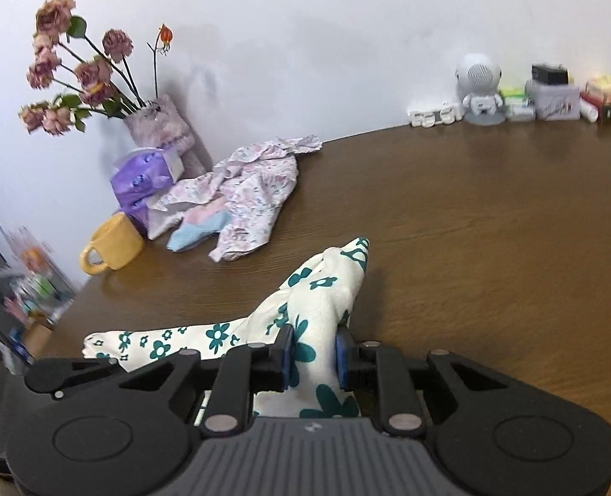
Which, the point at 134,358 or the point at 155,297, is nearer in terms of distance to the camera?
the point at 134,358

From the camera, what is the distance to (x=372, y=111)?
23.44 inches

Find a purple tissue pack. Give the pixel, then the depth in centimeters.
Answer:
(142, 180), 55.2 centimeters

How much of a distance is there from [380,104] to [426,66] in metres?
0.128

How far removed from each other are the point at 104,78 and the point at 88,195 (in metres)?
0.680

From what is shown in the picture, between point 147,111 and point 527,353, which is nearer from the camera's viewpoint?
point 527,353

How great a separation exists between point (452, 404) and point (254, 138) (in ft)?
2.364

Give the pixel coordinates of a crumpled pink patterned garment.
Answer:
[247, 189]

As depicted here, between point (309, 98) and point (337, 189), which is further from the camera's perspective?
point (309, 98)

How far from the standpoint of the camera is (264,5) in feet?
1.600

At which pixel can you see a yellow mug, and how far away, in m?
(112, 243), 0.523 m

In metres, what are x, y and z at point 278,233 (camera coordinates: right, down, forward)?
(-0.037, -0.019, 0.425)

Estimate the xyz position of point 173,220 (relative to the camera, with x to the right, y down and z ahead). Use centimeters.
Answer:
(-26.0, -5.4, 58.2)

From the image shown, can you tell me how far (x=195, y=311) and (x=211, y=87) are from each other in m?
0.528

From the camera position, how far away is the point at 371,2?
0.445 m

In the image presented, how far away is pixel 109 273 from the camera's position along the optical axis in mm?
559

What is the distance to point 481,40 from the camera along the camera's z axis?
430 mm

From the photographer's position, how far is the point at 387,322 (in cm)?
25.3

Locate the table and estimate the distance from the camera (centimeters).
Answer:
(484, 243), 27.5 centimeters

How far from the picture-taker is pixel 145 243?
0.591 meters

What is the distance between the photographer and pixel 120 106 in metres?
0.577
